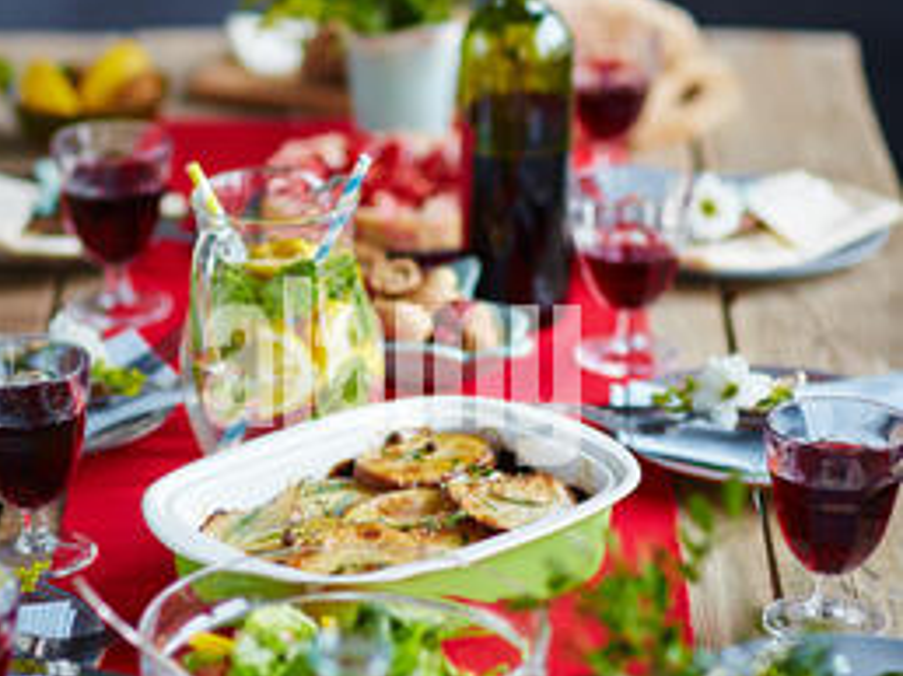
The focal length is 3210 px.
How far does the camera sit from the green wine bottle at (x=519, y=113)?
A) 1.6 m
B) 2.4 m
C) 3.7 m
D) 1.0 m
B)

Who's farther from the camera here, the spot at pixel (x=516, y=281) or the spot at pixel (x=299, y=373)?
A) the spot at pixel (x=516, y=281)
B) the spot at pixel (x=299, y=373)
A)

I'd like the distance from the camera to the white bowl at (x=369, y=429).
A) 5.3 m
B) 1.3 m
C) 3.3 m
D) 2.1 m
D)

How far into the scene is the glass pitcher of lemonade at (x=278, y=309), counting from the camera?
A) 2.1 m
B) 1.2 m
A)

Estimate the distance from the camera to the spot at pixel (x=96, y=502).
A) 2.2 m
B) 0.5 m
C) 1.0 m
D) 4.7 m
A)

What's the 3D distance the green wine bottle at (x=519, y=113) to the glass pitcher of lemonade at (x=278, y=309)?
A) 0.4 m
B) 0.6 m
A)

Could you estimate how far the spot at pixel (x=393, y=527) is from the camera?
A) 9.0 m
B) 5.4 m
C) 3.3 m
D) 2.0 m
D)

